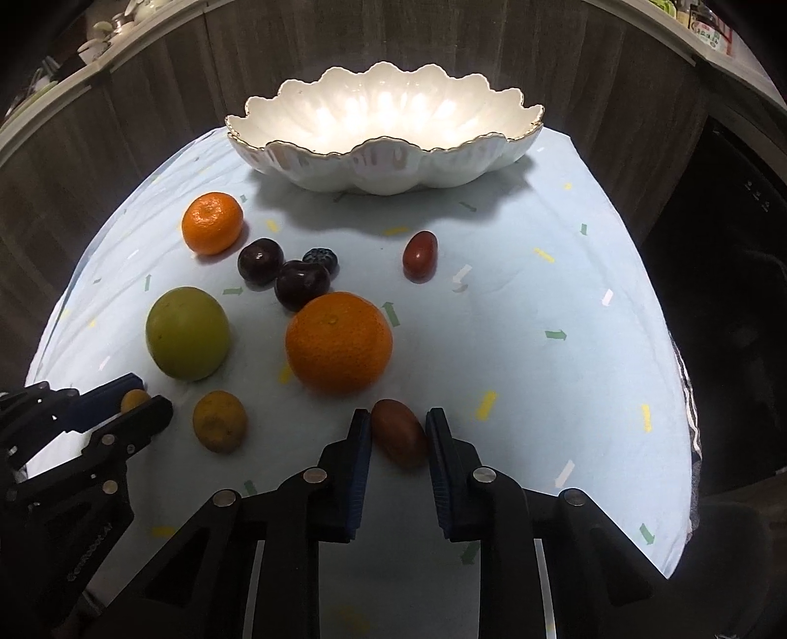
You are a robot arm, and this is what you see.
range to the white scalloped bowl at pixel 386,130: 0.277 m.
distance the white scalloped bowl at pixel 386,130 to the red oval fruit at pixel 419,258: 0.220 m.
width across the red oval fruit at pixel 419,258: 0.019 m.
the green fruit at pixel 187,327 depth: 0.114 m.
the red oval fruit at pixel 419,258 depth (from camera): 0.161 m.
